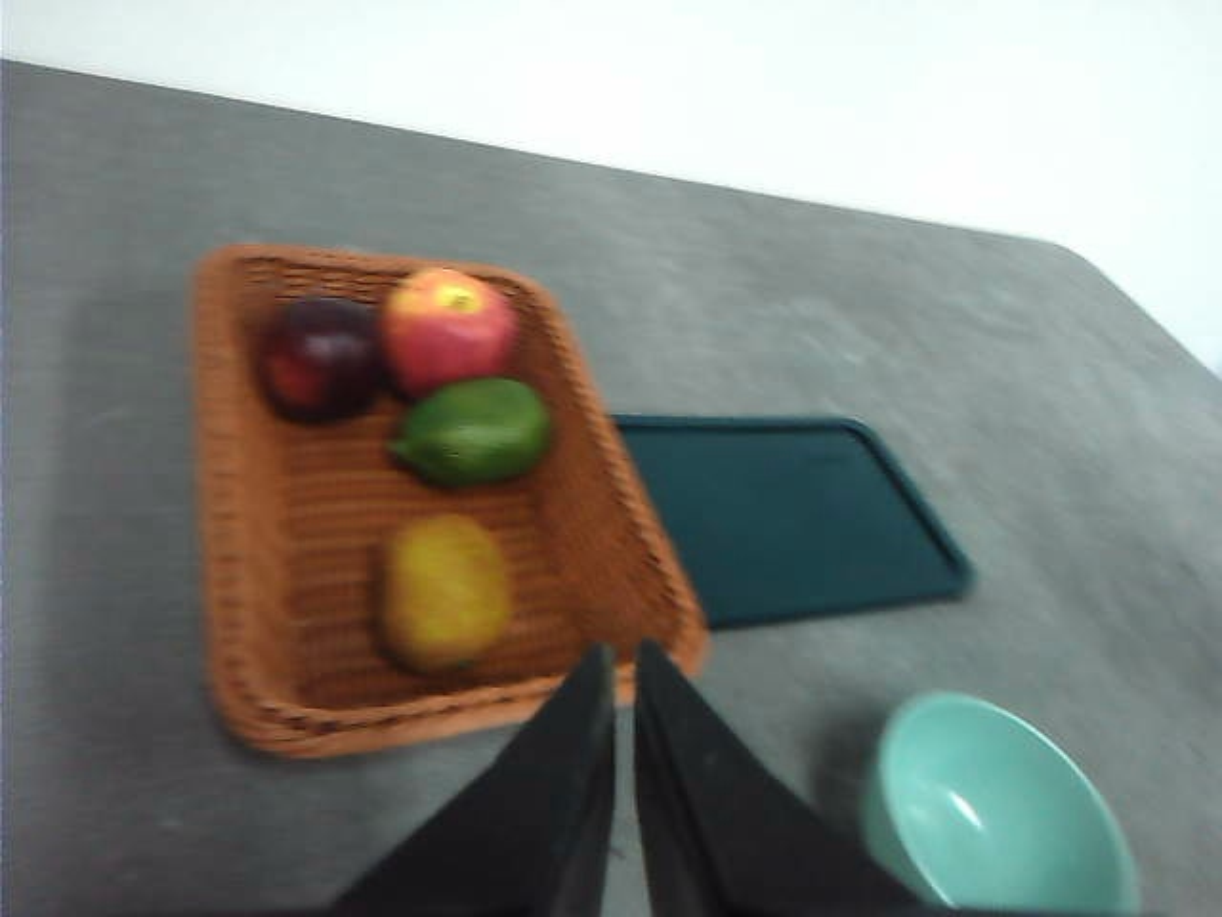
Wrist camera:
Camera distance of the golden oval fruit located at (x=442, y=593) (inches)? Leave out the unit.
14.1
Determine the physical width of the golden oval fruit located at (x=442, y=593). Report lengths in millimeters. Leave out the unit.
54
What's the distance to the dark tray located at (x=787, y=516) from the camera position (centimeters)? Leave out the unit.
55.3
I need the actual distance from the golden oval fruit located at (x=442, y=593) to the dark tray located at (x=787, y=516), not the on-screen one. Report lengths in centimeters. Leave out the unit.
26.5
